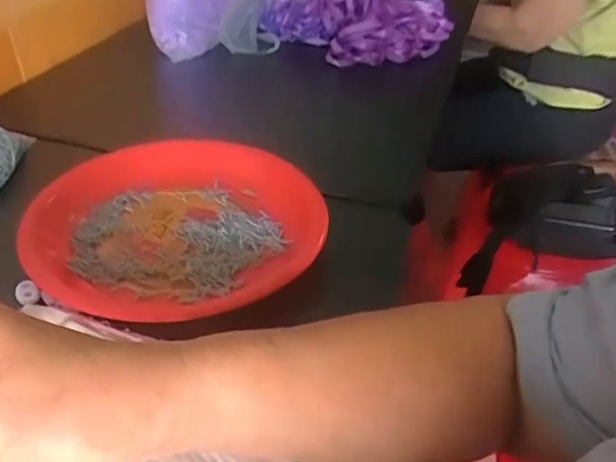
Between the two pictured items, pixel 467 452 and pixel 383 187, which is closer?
pixel 467 452

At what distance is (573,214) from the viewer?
933 millimetres

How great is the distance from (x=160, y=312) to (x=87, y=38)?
0.56 metres

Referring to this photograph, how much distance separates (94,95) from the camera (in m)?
0.85

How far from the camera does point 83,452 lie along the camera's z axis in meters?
0.20

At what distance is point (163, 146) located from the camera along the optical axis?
523 millimetres

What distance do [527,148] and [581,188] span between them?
16.6cm

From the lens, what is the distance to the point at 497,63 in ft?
3.88

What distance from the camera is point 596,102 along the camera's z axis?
44.02 inches

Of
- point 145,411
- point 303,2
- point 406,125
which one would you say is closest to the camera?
point 145,411

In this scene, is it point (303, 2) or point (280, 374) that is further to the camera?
point (303, 2)

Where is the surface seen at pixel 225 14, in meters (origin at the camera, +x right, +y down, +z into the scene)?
(-0.105, -0.277, 0.734)

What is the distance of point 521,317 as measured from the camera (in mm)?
340

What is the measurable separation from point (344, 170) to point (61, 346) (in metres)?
0.92

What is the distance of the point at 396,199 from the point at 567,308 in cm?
89.4

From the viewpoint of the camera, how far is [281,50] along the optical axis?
788 millimetres

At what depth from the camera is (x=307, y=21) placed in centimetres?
77.2

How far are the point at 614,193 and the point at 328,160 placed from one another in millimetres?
478

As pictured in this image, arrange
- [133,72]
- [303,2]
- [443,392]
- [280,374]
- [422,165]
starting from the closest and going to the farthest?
1. [280,374]
2. [443,392]
3. [303,2]
4. [133,72]
5. [422,165]

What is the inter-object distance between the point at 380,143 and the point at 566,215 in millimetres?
313

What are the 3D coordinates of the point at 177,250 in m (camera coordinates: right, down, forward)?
(-0.100, 0.015, 0.440)

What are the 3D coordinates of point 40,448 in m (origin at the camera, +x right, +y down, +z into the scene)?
(-0.088, 0.072, 0.187)

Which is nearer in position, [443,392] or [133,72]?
[443,392]
